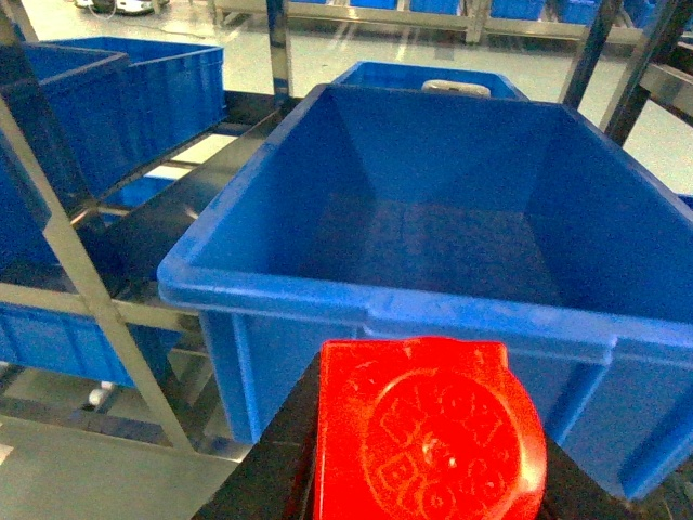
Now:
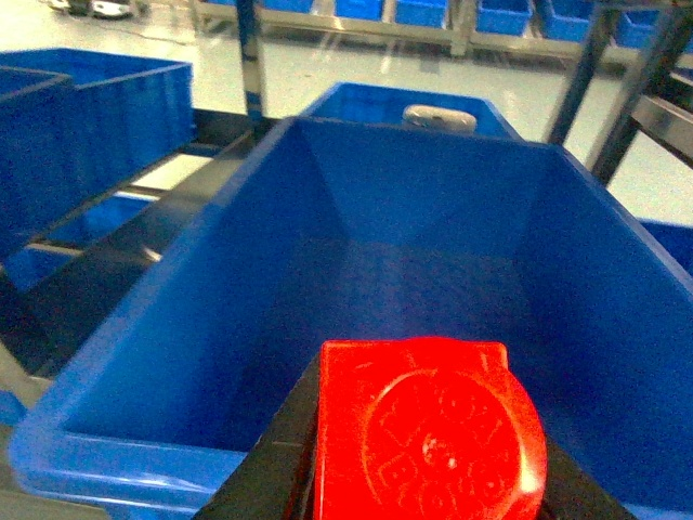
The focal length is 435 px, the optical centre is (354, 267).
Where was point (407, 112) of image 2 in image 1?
[426, 85]
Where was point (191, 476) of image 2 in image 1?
[285, 290]
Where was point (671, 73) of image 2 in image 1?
[678, 41]
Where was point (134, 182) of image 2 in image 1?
[173, 157]
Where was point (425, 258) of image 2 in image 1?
[444, 213]
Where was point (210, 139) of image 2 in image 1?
[238, 118]
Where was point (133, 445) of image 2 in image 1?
[242, 275]
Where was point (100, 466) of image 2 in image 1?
[221, 284]
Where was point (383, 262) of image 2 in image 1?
[406, 216]
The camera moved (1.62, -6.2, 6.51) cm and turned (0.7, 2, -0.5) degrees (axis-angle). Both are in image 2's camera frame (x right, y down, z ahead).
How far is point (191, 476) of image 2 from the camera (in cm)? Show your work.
Same point in image 1: (285, 290)
Lens distortion: small
Corrected for the turn = (285, 290) rotated by (-0.7, -2, 0.5) degrees = (269, 295)
Disparity in y = 295 - 476 = -181 px
Pixels from centre = 295 - 267 = 28 px
Depth = (focal length * move down - pixels from centre * move ahead) / disparity = (435 * (-6.2) - 28 * 6.51) / (-181) = (-2697 - 182.28) / (-181) = -2879.28 / (-181) = 15.9 cm
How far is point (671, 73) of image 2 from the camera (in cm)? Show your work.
Same point in image 1: (678, 41)
Lens distortion: small
Corrected for the turn = (678, 41) rotated by (-0.7, -2, 0.5) degrees = (655, 56)
Disparity in y = 56 - 73 = -17 px
Pixels from centre = 56 - 267 = -211 px
Depth = (focal length * move down - pixels from centre * move ahead) / disparity = (435 * (-6.2) - (-211) * 6.51) / (-17) = (-2697 - (-1373.61)) / (-17) = -1323.39 / (-17) = 77.8 cm
